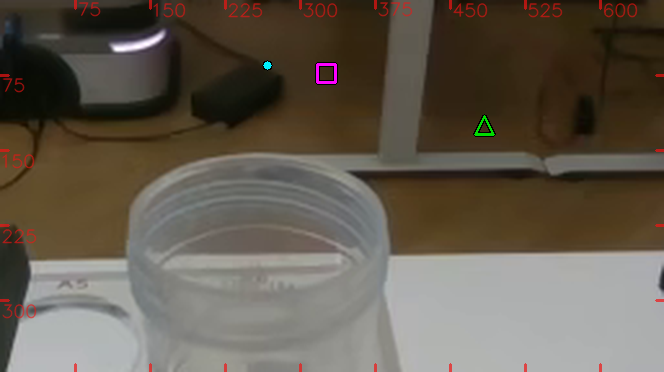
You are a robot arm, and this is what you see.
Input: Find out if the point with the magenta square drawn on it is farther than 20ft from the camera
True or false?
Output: false
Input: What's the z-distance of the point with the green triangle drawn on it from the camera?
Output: Estimated at 6.2ft.
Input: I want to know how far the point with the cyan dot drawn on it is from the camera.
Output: It's about 6.8ft away.
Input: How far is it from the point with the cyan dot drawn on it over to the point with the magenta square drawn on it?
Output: roughly 0.5ft
